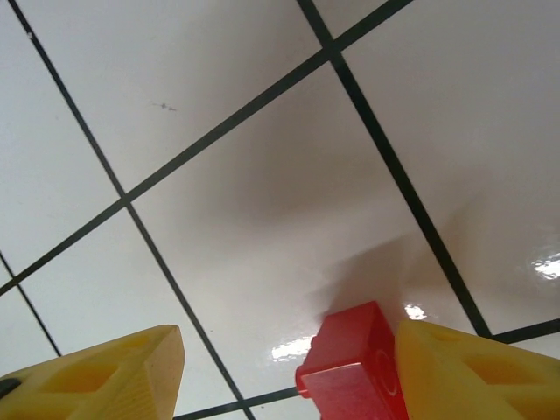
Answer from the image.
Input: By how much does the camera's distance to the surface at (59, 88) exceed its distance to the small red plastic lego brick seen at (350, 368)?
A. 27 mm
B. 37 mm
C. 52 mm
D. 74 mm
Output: C.
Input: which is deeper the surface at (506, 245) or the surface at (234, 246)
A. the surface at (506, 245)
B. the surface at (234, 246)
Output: B.
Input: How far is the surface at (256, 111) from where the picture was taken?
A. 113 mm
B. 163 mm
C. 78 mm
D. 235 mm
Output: A.
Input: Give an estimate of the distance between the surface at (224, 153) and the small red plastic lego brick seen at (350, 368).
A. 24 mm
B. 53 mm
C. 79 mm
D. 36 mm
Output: C.
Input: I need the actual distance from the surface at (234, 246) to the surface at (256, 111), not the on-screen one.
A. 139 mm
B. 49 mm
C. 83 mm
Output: B.
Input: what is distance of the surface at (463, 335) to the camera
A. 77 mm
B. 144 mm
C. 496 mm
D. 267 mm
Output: A.
